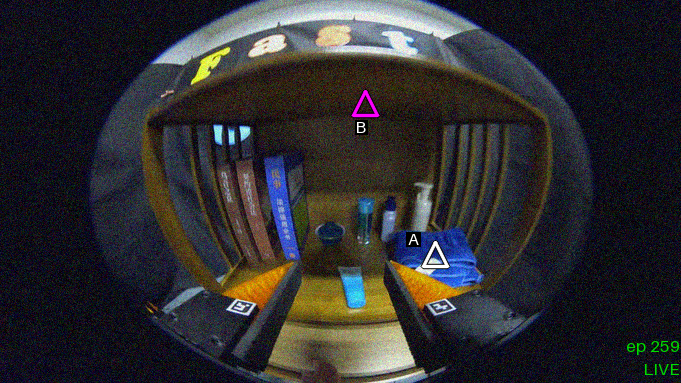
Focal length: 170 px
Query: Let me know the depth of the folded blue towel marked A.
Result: 28.9 cm.
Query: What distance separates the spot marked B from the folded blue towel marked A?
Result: 34.3 cm.
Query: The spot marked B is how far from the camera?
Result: 25.7 cm.
